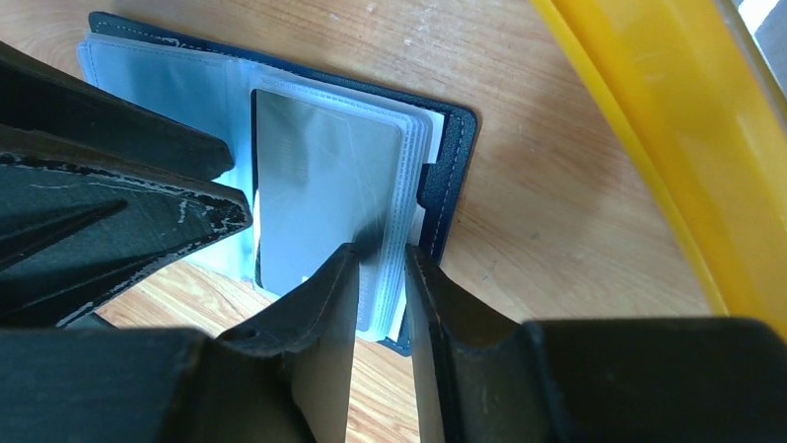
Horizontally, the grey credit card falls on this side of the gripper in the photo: left
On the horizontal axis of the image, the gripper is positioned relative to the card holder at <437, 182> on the left.
